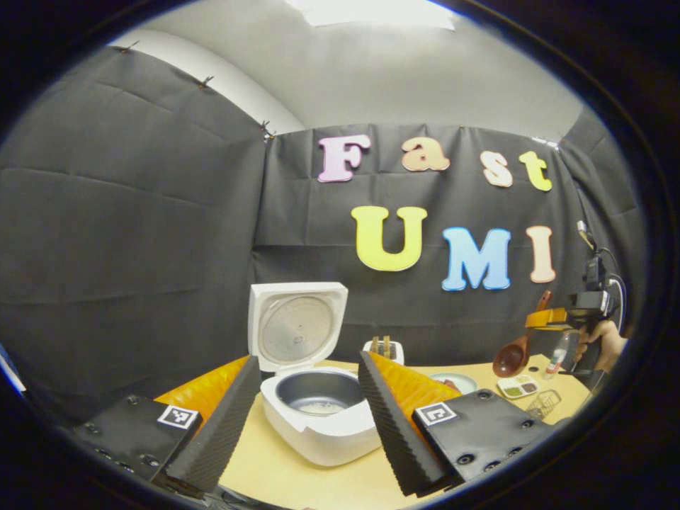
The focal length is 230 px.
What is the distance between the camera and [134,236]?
1.759 ft

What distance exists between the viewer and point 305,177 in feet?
4.10

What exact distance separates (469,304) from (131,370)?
1460 mm

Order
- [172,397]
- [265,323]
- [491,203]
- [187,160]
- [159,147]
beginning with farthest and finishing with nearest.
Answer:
1. [491,203]
2. [187,160]
3. [159,147]
4. [265,323]
5. [172,397]

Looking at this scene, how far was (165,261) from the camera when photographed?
67.4cm

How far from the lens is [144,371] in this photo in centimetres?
49.1

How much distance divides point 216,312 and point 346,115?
3182 mm

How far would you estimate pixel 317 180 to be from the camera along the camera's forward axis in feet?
4.02

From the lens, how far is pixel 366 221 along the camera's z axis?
1.10 meters

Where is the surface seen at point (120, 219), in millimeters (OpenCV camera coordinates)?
(-713, -140, 475)

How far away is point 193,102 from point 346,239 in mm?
1146

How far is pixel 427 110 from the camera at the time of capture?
218.0 centimetres

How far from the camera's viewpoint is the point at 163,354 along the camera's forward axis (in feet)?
1.97

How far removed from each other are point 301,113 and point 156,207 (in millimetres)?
3002

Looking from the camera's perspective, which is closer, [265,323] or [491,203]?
[265,323]

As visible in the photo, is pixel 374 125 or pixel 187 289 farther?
pixel 374 125

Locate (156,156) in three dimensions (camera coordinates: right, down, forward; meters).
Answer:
(-0.691, -0.449, 0.582)
